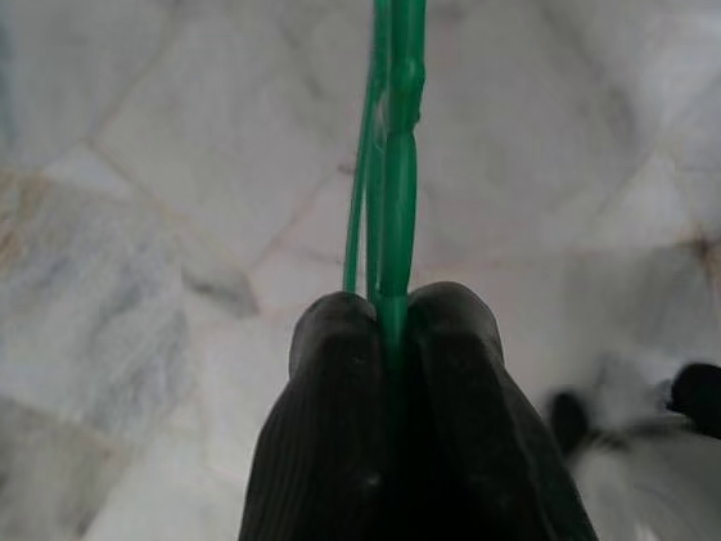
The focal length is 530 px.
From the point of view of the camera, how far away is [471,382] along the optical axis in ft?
0.21

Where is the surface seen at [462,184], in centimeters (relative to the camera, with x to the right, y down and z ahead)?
(12.8, -11.0, 66.8)

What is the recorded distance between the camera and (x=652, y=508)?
0.30 m

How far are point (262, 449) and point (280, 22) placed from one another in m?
0.75

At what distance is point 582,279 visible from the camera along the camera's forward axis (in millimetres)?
647

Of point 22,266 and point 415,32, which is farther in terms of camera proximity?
point 22,266

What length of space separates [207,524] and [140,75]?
63.7 cm

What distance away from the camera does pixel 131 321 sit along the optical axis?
696mm

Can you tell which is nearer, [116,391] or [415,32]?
[415,32]

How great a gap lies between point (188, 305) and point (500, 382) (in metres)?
0.67

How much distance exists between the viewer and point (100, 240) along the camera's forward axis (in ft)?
2.34

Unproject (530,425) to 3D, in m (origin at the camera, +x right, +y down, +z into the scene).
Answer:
(0.020, 0.018, 0.062)

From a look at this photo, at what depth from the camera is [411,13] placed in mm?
77

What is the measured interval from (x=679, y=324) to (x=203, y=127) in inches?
25.99

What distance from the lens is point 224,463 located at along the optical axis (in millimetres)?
677

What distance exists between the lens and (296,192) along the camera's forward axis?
0.69 m
